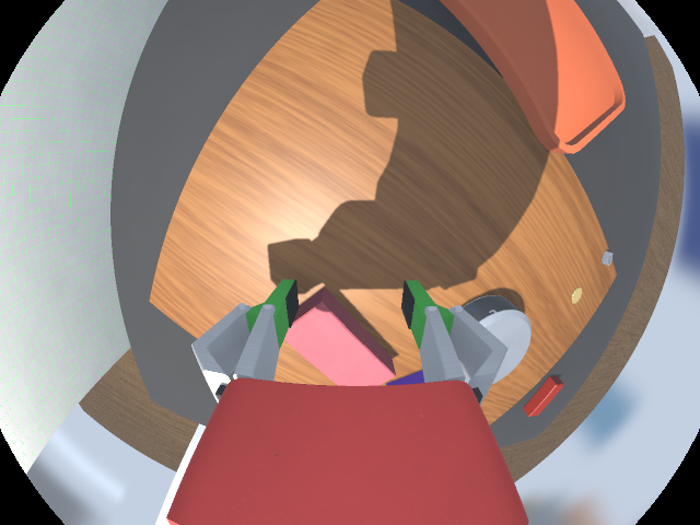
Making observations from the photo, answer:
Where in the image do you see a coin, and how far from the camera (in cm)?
[576,295], 19.0 cm

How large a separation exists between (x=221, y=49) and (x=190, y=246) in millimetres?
165

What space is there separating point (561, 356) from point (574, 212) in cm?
19.9

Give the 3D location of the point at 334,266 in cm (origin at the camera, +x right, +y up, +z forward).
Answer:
(-1.1, -0.3, 17.4)

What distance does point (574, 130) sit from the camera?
0.133 m

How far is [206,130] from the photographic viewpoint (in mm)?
140

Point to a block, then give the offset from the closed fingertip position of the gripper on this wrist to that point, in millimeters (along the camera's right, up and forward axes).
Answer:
(338,343), offset (-8, -36, 2)

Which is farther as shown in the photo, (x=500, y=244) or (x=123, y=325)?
(x=123, y=325)

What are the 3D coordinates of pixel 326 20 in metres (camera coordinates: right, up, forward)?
(-0.017, 0.179, 0.113)

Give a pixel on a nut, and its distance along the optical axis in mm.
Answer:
[607, 258], 169 mm

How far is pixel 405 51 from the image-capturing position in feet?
0.406

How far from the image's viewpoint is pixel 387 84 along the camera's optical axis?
0.133 metres

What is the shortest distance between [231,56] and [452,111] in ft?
0.566

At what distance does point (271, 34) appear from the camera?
0.383ft

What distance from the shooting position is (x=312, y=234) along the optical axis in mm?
167

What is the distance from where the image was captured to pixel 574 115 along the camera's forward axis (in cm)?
12.7

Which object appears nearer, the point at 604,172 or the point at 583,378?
the point at 604,172

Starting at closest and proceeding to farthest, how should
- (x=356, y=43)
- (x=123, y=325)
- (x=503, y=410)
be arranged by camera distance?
1. (x=356, y=43)
2. (x=503, y=410)
3. (x=123, y=325)

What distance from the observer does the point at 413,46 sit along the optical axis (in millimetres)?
122

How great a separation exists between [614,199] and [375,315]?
323mm
